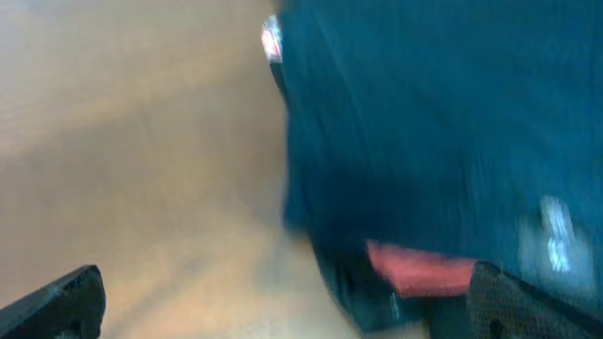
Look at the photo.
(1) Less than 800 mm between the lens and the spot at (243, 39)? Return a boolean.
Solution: True
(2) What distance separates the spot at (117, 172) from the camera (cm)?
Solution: 34 cm
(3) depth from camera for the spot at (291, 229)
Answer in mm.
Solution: 296 mm
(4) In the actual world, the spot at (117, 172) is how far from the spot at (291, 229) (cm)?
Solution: 18 cm
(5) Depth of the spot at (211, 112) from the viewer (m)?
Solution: 0.35 m
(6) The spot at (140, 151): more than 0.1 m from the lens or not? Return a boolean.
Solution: True
